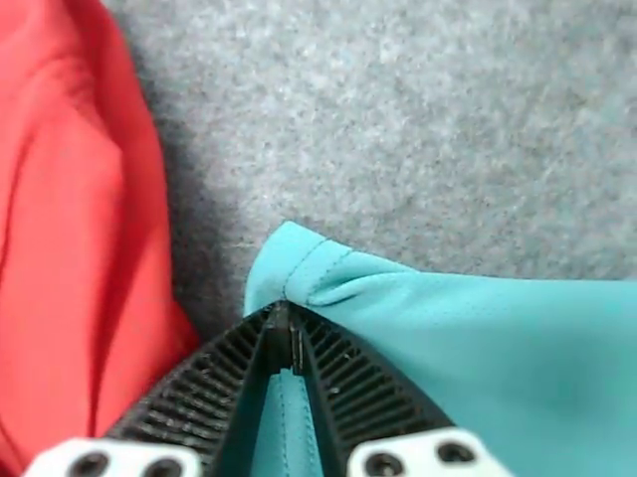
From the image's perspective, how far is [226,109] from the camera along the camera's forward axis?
126mm

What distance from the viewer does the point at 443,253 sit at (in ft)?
0.408

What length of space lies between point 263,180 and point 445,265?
0.184ft

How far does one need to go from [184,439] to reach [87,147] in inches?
2.46

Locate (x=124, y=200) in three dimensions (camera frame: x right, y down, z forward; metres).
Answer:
(-0.041, -0.008, 0.101)

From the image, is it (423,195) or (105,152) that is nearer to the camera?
(105,152)

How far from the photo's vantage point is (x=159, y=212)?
108 millimetres

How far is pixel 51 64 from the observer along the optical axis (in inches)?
3.80

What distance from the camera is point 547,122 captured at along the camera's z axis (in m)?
0.114

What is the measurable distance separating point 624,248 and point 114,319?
0.127 meters

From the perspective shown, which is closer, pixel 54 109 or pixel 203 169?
pixel 54 109

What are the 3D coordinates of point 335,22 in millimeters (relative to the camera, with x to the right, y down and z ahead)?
(7, -55, 118)

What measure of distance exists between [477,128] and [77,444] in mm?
110

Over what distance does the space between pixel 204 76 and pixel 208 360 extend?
0.250ft

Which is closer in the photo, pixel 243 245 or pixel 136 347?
pixel 136 347

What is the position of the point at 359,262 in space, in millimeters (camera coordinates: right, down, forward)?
(14, 7, 119)

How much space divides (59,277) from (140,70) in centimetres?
6.3

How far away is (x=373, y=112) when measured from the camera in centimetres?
12.0

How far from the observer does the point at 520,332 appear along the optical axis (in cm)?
11.2

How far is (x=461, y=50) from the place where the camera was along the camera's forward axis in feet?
0.373

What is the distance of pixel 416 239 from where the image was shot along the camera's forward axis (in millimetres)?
125
